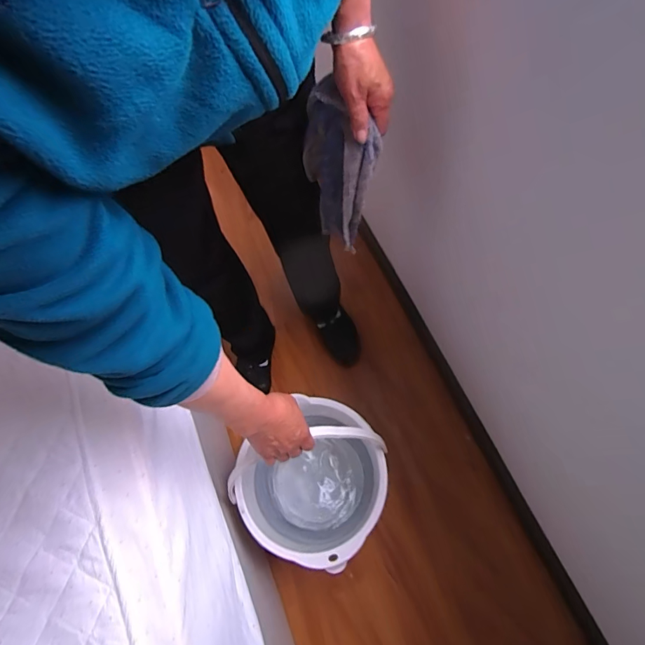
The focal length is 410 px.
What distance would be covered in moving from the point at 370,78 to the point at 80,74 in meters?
0.36

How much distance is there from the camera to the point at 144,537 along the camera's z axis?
0.49m

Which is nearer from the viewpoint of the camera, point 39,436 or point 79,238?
point 79,238

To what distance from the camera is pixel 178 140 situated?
0.23m

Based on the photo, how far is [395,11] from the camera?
56.0 centimetres

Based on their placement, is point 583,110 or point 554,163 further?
point 554,163

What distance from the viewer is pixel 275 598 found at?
0.85m

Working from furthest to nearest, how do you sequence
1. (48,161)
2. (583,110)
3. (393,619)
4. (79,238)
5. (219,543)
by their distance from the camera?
(393,619) > (219,543) > (583,110) > (79,238) > (48,161)

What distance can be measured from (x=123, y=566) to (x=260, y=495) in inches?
12.98

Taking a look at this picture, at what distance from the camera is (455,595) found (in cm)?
83.1

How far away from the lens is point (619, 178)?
1.416 feet

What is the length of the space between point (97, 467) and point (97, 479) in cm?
1.4

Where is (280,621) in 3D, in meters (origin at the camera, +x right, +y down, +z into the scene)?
(-0.085, 0.606, 0.827)

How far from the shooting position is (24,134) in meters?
0.16

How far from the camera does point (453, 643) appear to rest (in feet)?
2.60

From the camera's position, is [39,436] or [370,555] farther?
[370,555]

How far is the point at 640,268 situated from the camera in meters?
0.44

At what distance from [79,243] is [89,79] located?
0.319 feet

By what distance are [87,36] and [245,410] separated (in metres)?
0.36

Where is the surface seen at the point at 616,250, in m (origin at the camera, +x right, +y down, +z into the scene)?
(0.333, -0.081, 0.462)

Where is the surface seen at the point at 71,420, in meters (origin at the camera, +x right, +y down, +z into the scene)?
(-0.331, 0.129, 0.538)

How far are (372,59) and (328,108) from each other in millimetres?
81

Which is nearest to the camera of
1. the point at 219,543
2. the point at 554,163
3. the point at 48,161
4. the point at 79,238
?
the point at 48,161
